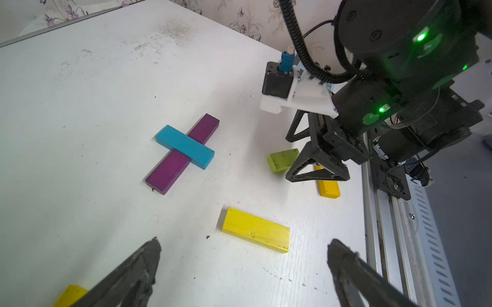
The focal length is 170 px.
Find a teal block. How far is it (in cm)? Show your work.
Pixel: (170, 138)
Edges: (159, 132), (210, 161)
Size in pixels = sqrt((210 - 159)^2 + (161 - 132)^2) = 59 px
True size ≈ 9.2 cm
Depth = focal length * true size / size in pixels = 170 * 9.2 / 59 = 26.5 cm
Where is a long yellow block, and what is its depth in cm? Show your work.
Pixel: (252, 228)
Edges: (225, 218), (289, 241)
Size in pixels = sqrt((289 - 225)^2 + (241 - 218)^2) = 68 px
True size ≈ 9.0 cm
Depth = focal length * true size / size in pixels = 170 * 9.0 / 68 = 22.5 cm
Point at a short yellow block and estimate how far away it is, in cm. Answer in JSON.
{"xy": [328, 187], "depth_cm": 28.9}
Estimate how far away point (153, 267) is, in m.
0.092
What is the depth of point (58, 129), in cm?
25.3
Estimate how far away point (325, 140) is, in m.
0.200
